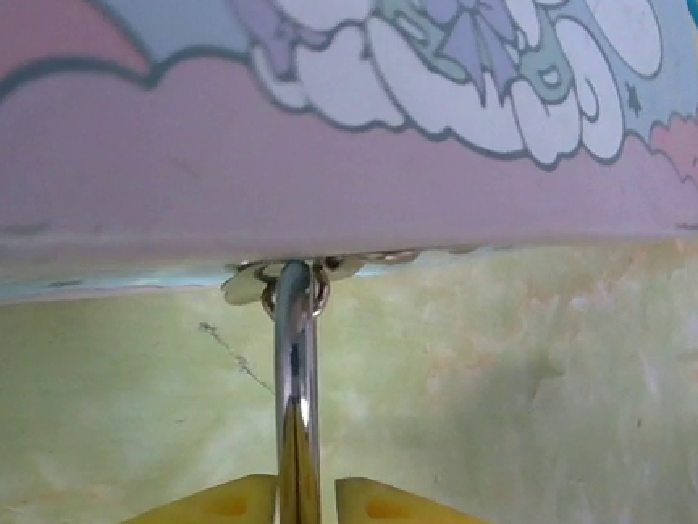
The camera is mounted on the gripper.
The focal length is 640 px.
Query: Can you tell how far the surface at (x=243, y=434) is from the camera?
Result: 0.131 metres
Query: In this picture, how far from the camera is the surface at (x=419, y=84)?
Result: 0.062 metres
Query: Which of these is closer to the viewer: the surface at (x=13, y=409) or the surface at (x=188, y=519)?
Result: the surface at (x=188, y=519)
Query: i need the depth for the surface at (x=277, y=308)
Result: 0.072 metres
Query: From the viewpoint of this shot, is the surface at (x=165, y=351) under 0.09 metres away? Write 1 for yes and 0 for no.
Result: 0
